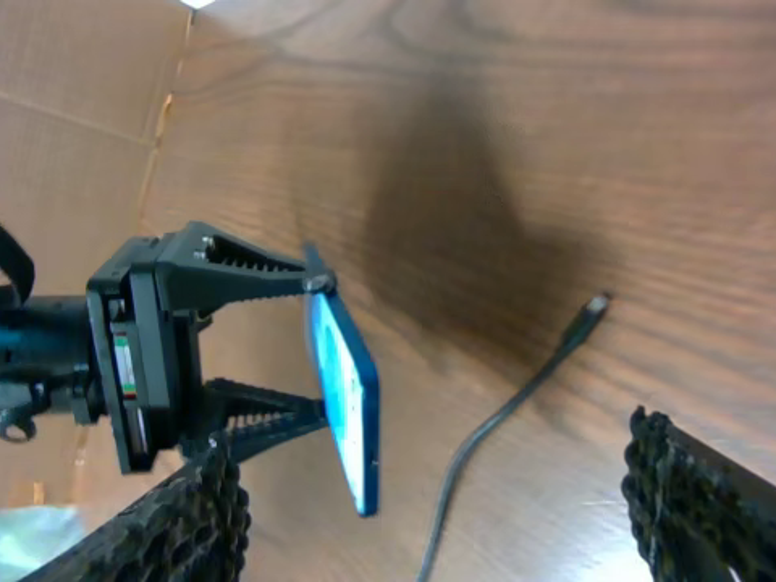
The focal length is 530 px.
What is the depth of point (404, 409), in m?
0.343
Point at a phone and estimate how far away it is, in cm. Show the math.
Position in the image: (345, 364)
Endpoints: (327, 293), (378, 502)
Size in pixels = √((378 − 327)² + (502 − 293)²) = 215 px
Real size ≈ 9.6 cm
Depth = focal length × real size ÷ size in pixels = 530 × 9.6 ÷ 215 = 23.7 cm
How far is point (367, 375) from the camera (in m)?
0.198
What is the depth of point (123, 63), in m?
0.764
